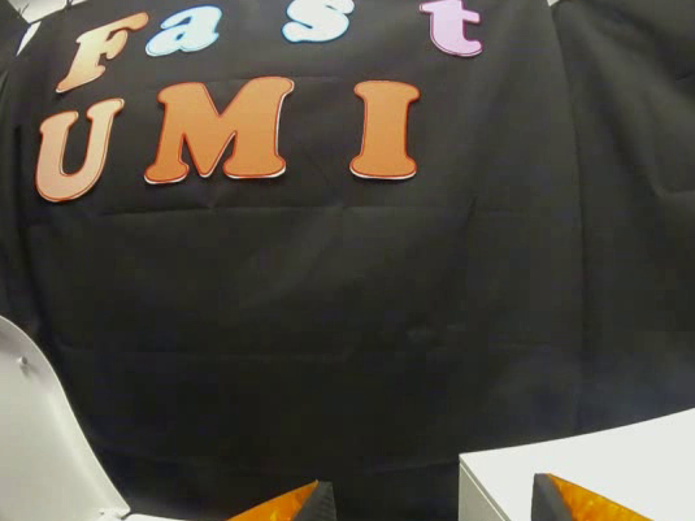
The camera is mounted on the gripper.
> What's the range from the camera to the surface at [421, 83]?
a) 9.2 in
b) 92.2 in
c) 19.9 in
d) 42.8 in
d) 42.8 in
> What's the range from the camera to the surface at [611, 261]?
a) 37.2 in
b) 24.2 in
a) 37.2 in
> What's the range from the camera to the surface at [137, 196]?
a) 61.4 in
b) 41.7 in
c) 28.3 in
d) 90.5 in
b) 41.7 in
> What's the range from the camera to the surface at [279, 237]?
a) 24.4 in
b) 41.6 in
b) 41.6 in
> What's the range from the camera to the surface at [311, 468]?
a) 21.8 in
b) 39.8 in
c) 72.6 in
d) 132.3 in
b) 39.8 in
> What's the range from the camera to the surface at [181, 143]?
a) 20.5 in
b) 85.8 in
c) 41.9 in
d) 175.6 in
c) 41.9 in
